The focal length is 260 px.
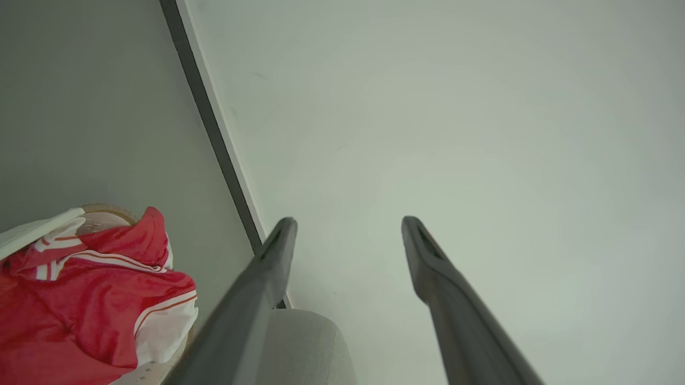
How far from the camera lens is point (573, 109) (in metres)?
0.595

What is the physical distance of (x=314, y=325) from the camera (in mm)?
702

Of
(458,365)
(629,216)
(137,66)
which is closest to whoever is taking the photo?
(458,365)

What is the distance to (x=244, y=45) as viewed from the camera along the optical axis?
0.614 metres

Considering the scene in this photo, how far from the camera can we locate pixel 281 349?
632 millimetres

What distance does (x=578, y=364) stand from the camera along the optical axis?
3.334ft

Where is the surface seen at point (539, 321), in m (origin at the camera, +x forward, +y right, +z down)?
(0.926, 0.715, 0.431)

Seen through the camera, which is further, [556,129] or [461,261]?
[461,261]

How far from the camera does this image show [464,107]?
0.625 metres

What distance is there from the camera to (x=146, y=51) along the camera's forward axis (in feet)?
1.800

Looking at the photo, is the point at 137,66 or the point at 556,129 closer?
the point at 137,66

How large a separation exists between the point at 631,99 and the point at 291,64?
2.622 feet

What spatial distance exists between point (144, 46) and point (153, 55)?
0.079 feet

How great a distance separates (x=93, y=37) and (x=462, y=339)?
2.278 ft

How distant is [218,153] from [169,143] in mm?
158

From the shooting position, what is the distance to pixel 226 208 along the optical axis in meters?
0.801

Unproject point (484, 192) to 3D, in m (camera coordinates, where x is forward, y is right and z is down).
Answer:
(0.721, 0.392, -0.032)

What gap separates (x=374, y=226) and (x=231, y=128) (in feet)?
1.653

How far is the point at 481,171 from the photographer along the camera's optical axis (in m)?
0.695

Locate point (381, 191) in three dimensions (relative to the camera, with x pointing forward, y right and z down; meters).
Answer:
(0.757, 0.111, -0.035)

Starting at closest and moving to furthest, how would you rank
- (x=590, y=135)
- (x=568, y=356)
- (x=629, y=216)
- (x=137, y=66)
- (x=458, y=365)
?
(x=458, y=365) < (x=137, y=66) < (x=590, y=135) < (x=629, y=216) < (x=568, y=356)

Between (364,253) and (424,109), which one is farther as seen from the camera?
(364,253)

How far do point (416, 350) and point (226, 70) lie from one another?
1209 millimetres
